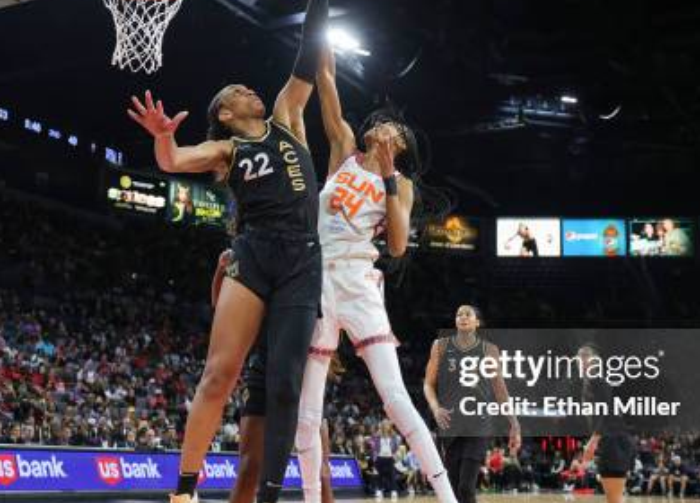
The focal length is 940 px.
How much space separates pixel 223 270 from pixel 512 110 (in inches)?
862

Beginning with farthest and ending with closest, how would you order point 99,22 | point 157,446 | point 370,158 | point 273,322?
point 99,22 > point 157,446 > point 370,158 > point 273,322

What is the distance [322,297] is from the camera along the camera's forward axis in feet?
15.5

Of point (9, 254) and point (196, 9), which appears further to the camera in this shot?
point (9, 254)

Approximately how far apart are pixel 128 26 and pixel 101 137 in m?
20.9

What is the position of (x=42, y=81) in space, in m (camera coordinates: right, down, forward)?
(-8.60, -4.74, 26.04)

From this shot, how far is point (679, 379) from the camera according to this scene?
3198 centimetres

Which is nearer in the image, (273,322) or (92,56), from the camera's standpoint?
(273,322)

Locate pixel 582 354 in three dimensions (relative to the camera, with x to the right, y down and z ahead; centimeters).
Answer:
(205, 91, 828)

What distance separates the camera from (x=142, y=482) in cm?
1628

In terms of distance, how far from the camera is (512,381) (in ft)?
89.5

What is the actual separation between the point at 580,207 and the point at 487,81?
17.3 meters

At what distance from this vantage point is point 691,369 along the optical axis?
31655 mm

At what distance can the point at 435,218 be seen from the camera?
5983 mm

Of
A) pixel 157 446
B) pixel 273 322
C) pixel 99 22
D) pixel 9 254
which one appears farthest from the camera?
pixel 9 254

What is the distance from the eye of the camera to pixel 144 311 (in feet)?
89.5

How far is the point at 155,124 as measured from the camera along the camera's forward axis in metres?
3.98

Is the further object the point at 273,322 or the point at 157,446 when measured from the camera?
the point at 157,446

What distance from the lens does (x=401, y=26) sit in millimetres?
18102

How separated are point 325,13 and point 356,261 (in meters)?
1.27

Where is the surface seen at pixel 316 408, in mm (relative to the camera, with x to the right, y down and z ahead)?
(-164, 773, 4605)

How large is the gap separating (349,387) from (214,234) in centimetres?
737

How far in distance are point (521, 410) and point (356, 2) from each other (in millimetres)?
14186
